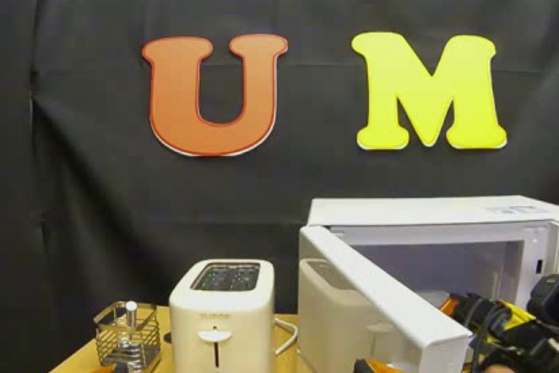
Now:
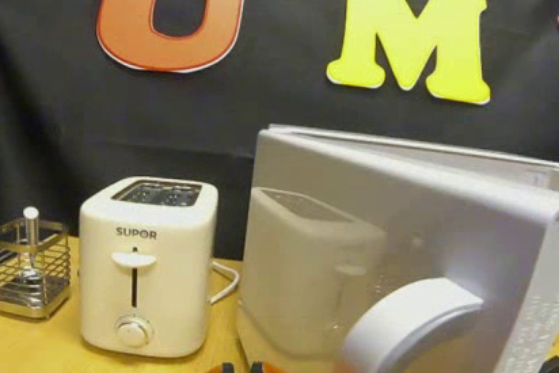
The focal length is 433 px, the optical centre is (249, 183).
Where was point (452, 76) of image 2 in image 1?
[469, 126]
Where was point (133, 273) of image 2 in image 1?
[214, 344]
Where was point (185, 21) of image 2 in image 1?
[227, 107]
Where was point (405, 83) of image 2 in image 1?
[427, 140]
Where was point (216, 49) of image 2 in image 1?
[258, 131]
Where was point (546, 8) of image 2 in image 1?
[552, 41]
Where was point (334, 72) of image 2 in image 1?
[364, 139]
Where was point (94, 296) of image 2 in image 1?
[185, 362]
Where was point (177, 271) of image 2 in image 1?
[248, 340]
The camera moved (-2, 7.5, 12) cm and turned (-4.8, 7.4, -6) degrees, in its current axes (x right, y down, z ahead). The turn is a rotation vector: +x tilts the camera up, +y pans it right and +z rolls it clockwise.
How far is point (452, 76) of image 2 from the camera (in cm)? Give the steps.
Same point in image 1: (469, 126)
Lens distortion: too large to triangulate
Depth: about 78.9 cm
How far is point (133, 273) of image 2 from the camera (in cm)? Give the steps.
Same point in image 1: (214, 344)
Lens distortion: too large to triangulate
Depth: about 36.3 cm
